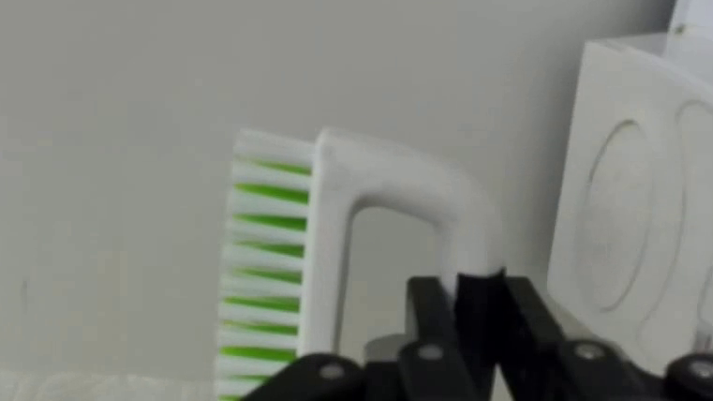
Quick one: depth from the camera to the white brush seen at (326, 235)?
16.9 cm.
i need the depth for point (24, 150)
18.2 cm.
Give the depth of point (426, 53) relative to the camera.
21.9 cm.
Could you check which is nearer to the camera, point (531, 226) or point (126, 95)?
Point (126, 95).
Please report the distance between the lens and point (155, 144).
19.5 cm.
